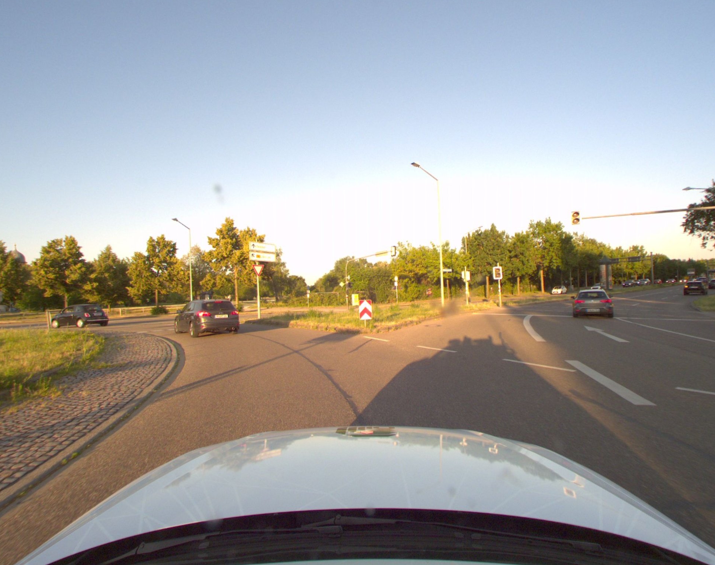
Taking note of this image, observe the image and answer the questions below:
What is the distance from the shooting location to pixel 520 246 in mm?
59782

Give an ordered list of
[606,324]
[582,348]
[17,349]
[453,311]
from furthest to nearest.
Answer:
[453,311] → [606,324] → [17,349] → [582,348]

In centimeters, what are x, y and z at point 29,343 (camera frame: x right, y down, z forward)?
(-1053, 193, 1160)

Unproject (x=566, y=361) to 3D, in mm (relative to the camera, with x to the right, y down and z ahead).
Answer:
(4239, 1587, 7199)

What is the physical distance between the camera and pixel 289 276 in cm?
7174

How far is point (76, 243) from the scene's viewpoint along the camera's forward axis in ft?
138

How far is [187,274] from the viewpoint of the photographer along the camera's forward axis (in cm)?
4162

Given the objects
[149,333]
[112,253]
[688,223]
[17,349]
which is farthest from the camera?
[112,253]

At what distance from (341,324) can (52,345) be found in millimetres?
9440

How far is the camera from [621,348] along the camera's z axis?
863 cm

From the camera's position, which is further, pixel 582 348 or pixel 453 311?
pixel 453 311

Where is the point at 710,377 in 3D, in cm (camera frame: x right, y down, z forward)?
(573, 153, 574)

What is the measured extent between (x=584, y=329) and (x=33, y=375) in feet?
49.3

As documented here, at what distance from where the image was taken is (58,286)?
4101cm

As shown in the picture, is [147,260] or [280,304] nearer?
[147,260]

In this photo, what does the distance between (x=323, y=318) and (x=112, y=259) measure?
4434cm

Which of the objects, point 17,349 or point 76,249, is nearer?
point 17,349

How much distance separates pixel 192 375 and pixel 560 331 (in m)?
11.6

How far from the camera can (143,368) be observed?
7533mm

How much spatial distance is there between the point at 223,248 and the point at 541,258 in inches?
2174

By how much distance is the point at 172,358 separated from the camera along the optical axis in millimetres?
8895

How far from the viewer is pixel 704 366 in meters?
6.51

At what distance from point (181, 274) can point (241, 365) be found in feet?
124
